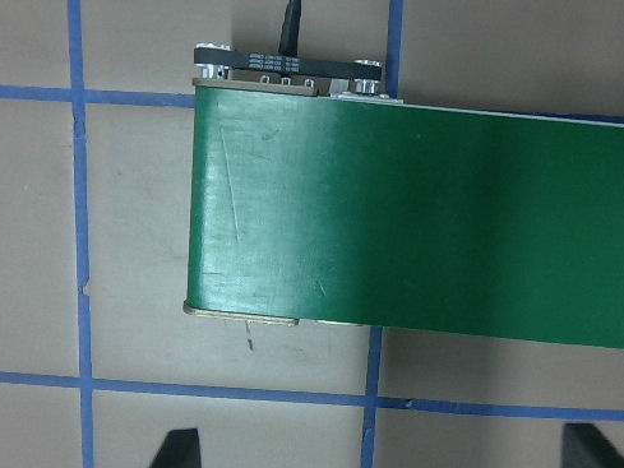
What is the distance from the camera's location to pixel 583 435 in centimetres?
13.4

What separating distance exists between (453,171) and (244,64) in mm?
152

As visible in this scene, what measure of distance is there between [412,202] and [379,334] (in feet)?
0.464

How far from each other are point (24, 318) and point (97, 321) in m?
0.061

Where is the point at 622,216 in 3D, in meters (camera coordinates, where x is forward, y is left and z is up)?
(0.382, -0.203, 0.012)

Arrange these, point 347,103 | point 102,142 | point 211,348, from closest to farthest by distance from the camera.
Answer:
point 347,103
point 102,142
point 211,348

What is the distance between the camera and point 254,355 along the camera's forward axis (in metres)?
0.494

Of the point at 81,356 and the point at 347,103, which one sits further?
the point at 81,356

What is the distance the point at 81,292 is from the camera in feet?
1.614

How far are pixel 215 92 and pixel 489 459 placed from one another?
37.4cm

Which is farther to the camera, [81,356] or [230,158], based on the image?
[81,356]

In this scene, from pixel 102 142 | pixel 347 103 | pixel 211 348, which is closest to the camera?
pixel 347 103

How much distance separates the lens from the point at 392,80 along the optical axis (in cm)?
44.0

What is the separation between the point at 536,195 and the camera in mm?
382

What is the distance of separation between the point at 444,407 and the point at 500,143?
0.234 meters

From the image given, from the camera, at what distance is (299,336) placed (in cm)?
48.8

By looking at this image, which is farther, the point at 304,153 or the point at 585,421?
the point at 585,421

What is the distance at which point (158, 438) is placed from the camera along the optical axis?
1.691ft

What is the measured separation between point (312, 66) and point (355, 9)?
7.4 centimetres

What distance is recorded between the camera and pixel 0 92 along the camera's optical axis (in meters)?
0.462

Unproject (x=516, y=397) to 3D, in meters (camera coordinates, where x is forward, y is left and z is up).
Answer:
(0.487, -0.169, -0.135)

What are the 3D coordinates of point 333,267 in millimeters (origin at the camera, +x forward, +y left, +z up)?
(399, -15, -22)

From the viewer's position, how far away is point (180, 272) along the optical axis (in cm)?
48.3
